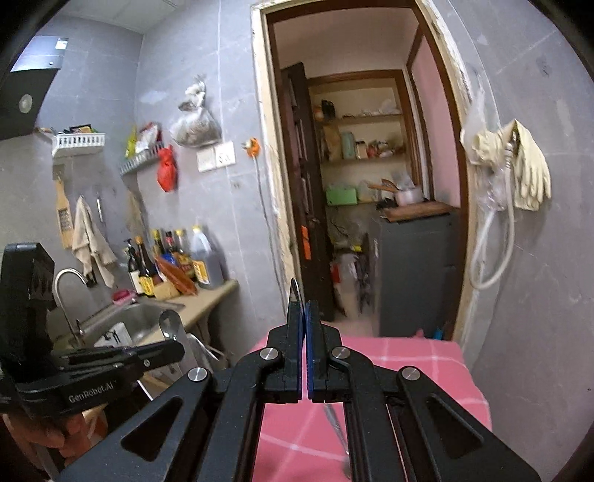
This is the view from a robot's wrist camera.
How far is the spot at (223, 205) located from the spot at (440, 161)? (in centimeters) 139.3 centimeters.
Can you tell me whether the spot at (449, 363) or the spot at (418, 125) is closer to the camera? The spot at (449, 363).
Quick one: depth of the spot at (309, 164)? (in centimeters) 149.6 centimeters.
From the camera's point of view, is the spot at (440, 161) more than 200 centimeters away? No.
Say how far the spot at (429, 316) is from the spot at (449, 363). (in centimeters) 92.8 centimeters.
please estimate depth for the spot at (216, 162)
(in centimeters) 78.8 centimeters.
